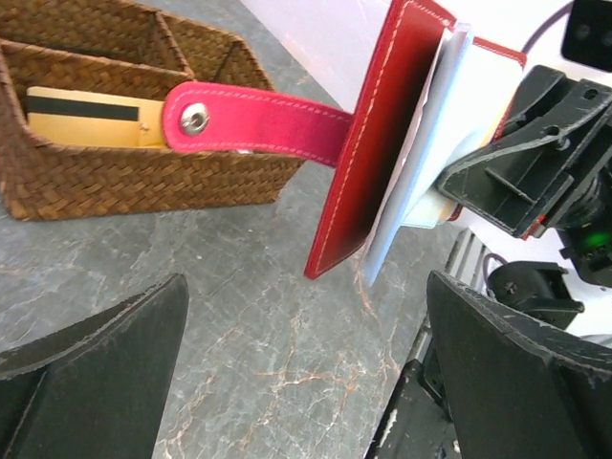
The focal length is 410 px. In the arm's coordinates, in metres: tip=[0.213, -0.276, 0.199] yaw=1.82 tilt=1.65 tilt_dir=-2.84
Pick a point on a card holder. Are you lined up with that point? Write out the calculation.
Card holder: at (252, 119)
Where the gripper would land if lowered vertically: (144, 435)
Offset right in the image ~ -0.042 m (measured parallel to the ground, though from here the point appears right of the landing spot)
Offset up in the image ~ 0.025 m
Image right, in the arm's axes = (cos(yaw), sin(yaw)) = (cos(1.82), sin(1.82)) = (-0.247, 0.969)
Image up, in the arm's axes = (-sin(yaw), cos(yaw)) = (-0.969, -0.247)
Move = offset right * image right + offset up * image up = -0.042 * (-0.247, 0.969) + 0.025 * (-0.969, -0.247) = (-0.014, -0.047) m
Goal = tip + move = (0.213, -0.276) + (-0.014, -0.047) = (0.199, -0.323) m
Length of the move = sqrt((-0.014)**2 + (-0.047)**2) = 0.049 m
Lined up (within 0.02 m)? 0.049 >= 0.02, so no
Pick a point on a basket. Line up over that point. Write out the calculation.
Basket: at (109, 47)
Where the gripper would land if lowered vertically: (144, 435)
Offset right in the image ~ -0.144 m
Offset up in the image ~ 0.335 m
Image right, in the arm's axes = (cos(yaw), sin(yaw)) = (cos(1.82), sin(1.82)) = (-0.247, 0.969)
Image up, in the arm's axes = (-sin(yaw), cos(yaw)) = (-0.969, -0.247)
Move = offset right * image right + offset up * image up = -0.144 * (-0.247, 0.969) + 0.335 * (-0.969, -0.247) = (-0.289, -0.222) m
Goal = tip + move = (0.213, -0.276) + (-0.289, -0.222) = (-0.076, -0.498) m
Length of the move = sqrt((-0.289)**2 + (-0.222)**2) = 0.364 m
Lined up before moving (within 0.02 m)? 0.364 >= 0.02, so no
